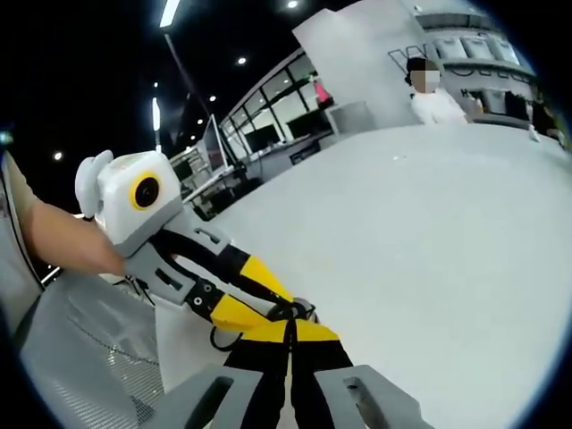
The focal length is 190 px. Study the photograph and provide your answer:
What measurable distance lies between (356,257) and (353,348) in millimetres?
97

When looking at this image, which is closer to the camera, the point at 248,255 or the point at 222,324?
the point at 222,324

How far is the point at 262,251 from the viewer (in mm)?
276

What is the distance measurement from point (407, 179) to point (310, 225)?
0.195 metres

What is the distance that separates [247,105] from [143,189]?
450.9 centimetres

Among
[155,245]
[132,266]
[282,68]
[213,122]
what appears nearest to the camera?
[132,266]

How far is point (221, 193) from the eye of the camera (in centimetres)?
301.8

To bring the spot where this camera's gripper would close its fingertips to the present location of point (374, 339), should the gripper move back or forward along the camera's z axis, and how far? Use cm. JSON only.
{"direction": "back", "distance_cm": 1.9}

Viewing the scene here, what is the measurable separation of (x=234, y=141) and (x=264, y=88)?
5.475 feet

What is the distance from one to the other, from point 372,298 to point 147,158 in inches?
7.90

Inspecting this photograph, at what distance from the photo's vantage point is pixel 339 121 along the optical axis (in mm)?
1503

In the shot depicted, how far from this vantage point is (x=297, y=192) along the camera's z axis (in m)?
0.448

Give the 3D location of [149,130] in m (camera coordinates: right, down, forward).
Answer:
(-2.636, -1.836, 2.519)

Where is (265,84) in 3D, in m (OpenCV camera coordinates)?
(-0.447, -2.826, 2.962)

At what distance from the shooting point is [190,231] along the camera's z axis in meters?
0.144

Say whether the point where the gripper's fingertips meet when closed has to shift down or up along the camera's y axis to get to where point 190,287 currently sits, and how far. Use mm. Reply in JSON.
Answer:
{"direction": "up", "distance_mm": 19}

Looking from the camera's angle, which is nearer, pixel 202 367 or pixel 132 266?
pixel 132 266

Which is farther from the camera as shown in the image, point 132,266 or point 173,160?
point 173,160

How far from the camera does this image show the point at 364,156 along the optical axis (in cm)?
49.5

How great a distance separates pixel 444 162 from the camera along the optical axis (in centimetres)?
27.2

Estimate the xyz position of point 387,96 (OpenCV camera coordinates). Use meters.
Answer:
(1.089, -1.427, 1.503)

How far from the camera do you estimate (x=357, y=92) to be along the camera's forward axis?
1.643 m

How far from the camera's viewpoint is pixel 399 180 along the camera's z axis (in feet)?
0.941

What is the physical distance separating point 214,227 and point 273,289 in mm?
74

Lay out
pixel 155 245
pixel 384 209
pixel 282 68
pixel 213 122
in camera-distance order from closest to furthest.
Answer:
pixel 155 245 < pixel 384 209 < pixel 213 122 < pixel 282 68

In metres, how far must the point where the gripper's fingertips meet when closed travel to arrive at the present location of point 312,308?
0.016

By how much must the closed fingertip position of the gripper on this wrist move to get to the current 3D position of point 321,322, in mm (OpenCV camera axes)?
(23, 16, 13)
